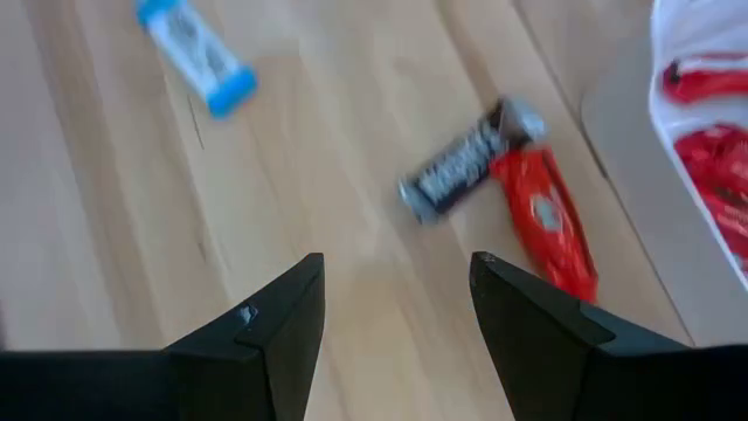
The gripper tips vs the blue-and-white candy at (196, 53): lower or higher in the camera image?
lower

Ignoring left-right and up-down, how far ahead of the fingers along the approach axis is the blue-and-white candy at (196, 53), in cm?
16.6

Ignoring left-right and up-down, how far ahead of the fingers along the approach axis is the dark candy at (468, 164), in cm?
11.0

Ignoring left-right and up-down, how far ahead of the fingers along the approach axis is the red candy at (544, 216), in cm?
8.0

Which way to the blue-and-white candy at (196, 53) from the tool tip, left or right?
left

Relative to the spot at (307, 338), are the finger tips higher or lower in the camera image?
higher

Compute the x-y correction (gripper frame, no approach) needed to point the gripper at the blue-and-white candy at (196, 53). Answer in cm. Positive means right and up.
-12.3, 6.3

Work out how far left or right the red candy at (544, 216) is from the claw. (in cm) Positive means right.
7.5

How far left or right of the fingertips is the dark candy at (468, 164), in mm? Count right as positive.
43

